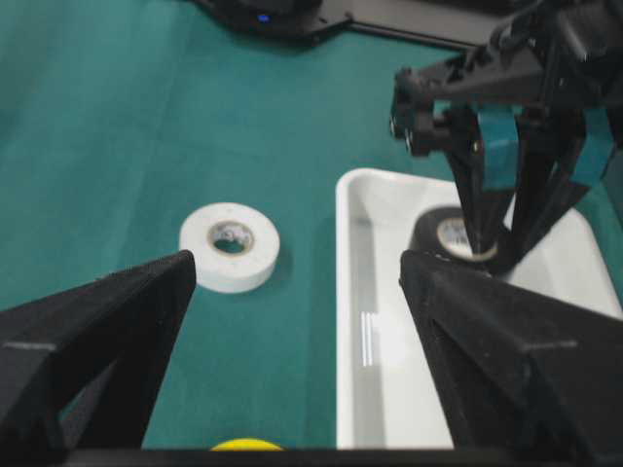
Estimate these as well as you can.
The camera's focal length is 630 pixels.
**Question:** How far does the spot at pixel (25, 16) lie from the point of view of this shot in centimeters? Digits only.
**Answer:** 63.7

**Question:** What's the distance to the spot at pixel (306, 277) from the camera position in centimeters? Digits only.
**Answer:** 48.3

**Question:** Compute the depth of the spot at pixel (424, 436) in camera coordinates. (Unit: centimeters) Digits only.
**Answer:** 41.2

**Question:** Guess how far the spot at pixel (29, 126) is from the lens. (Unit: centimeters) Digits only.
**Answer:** 53.4

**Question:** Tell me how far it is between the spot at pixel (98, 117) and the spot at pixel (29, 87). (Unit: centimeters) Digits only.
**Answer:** 7.2

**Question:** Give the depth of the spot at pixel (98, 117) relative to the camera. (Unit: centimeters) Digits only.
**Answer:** 55.8

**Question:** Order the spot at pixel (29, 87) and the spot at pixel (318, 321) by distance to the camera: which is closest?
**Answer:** spot at pixel (318, 321)

